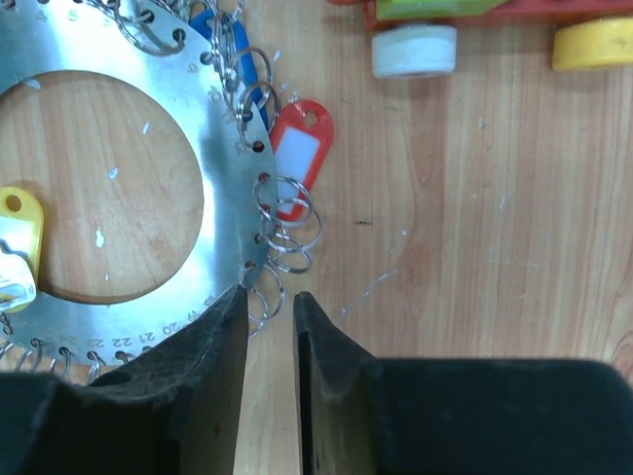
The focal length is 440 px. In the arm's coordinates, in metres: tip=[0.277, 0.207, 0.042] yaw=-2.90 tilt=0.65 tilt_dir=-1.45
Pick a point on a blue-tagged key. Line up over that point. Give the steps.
Blue-tagged key: at (201, 26)
Spot straight below the gripper: (266, 272)
Error right in the image ≈ -0.020 m
Error up in the image ≈ 0.089 m
Image right, in the arm's axes = (cos(yaw), sin(yaw)) = (cos(-2.90), sin(-2.90)) = (-0.971, -0.239)
Image up, in the arm's axes = (-sin(yaw), cos(yaw)) = (0.239, -0.971)
Move = error right × image right + error up × image up = -0.020 × (-0.971, -0.239) + 0.089 × (0.239, -0.971) = (0.041, -0.082) m
Target = tip + move = (0.277, 0.207) + (0.041, -0.082) = (0.318, 0.125) m
Distance to move = √(0.041² + (-0.082)²) = 0.092 m
Lined up before the move (within 0.02 m)? 0.092 ≥ 0.02, so no
